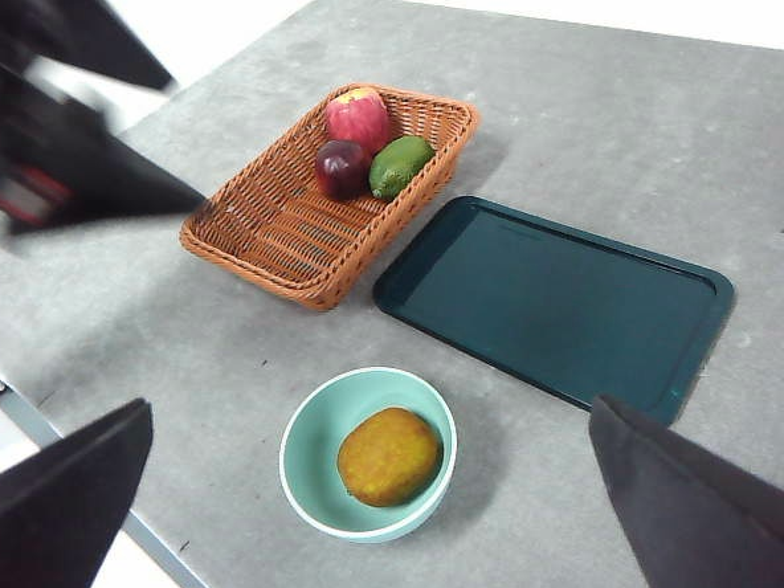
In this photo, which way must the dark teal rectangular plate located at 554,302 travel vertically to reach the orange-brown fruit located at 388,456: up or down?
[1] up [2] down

2

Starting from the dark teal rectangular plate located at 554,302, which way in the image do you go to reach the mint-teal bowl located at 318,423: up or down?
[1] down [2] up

1

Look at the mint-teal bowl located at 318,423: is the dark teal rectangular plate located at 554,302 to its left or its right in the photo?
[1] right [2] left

1

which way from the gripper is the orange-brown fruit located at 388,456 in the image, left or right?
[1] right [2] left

1

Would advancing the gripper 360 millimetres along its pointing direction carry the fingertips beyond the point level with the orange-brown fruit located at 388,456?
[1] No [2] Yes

2

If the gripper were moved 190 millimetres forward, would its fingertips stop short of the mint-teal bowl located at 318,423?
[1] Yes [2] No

1

